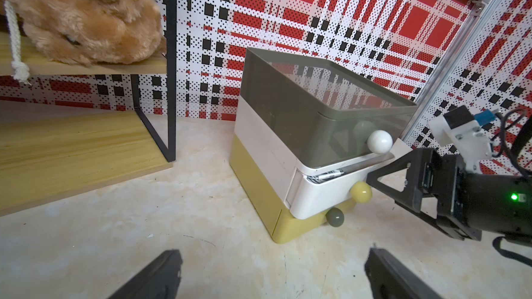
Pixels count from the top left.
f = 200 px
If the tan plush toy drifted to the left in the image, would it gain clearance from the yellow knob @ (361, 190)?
yes
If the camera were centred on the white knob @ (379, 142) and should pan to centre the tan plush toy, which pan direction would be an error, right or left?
right
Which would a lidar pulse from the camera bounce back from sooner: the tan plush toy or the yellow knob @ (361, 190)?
the tan plush toy
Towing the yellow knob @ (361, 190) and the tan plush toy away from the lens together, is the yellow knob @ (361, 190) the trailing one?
no
